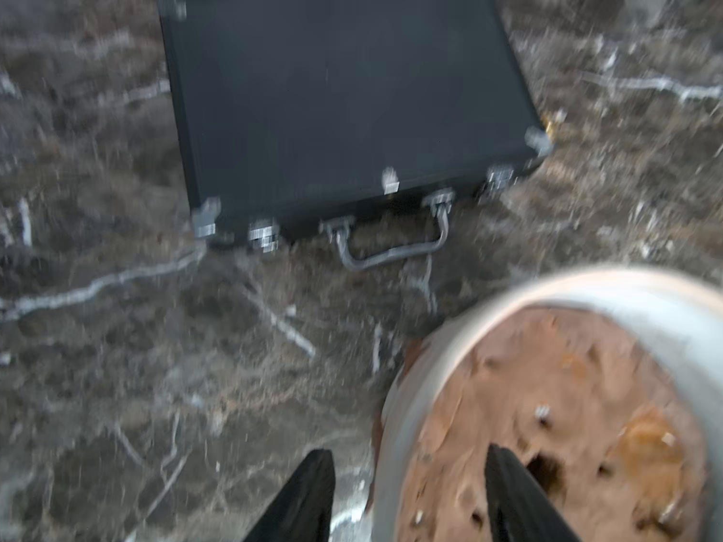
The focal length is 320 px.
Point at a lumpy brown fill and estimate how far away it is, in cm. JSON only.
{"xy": [559, 390], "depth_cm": 18.0}
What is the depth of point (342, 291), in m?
0.294
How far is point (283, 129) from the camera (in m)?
0.256
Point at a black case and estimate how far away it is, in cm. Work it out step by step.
Position in the image: (348, 106)
Edges: (177, 127), (521, 74)
Apparent size = √((521 − 177)² + (127 − 74)²) = 348 px
Actual size ≈ 29.0 cm
Distance = focal length × actual size ÷ apparent size = 320 × 29.0 ÷ 348 = 26.7 cm
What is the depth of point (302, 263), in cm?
29.6
